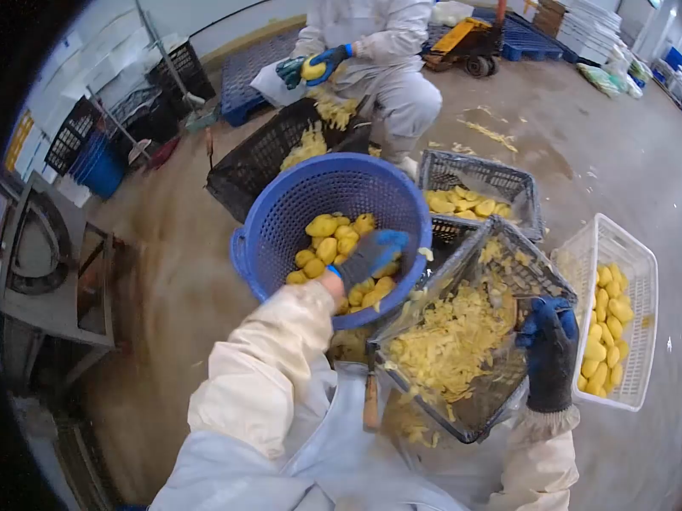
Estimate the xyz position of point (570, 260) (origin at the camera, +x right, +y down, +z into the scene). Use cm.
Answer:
(82.8, 0.5, 68.7)

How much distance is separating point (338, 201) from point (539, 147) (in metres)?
1.30

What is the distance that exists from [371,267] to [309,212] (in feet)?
1.64

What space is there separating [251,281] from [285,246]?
0.923ft

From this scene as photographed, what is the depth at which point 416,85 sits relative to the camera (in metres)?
0.69

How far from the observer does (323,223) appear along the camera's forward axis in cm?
88.0

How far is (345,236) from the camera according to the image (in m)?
0.87

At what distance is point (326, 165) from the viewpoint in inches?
27.67

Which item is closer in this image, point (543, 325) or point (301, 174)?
point (543, 325)

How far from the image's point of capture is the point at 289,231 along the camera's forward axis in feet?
2.78

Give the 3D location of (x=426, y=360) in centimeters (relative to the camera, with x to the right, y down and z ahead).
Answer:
(24.4, 30.8, 69.0)

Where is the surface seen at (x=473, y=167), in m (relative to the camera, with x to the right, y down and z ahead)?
(0.471, -0.333, 0.836)

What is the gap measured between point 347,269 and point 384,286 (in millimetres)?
502

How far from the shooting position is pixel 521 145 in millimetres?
1129

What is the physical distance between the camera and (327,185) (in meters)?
0.78

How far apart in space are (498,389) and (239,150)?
46.45 inches

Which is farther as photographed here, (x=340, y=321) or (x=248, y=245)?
(x=248, y=245)

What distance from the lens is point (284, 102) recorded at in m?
0.92

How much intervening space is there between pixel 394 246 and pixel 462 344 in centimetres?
50.4

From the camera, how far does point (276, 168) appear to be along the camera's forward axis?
1114 millimetres

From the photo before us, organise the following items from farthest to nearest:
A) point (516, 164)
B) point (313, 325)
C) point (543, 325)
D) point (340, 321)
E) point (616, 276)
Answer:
point (516, 164) → point (616, 276) → point (340, 321) → point (313, 325) → point (543, 325)

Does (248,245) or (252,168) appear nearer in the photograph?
(248,245)

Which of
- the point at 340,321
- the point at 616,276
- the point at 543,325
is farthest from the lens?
the point at 616,276
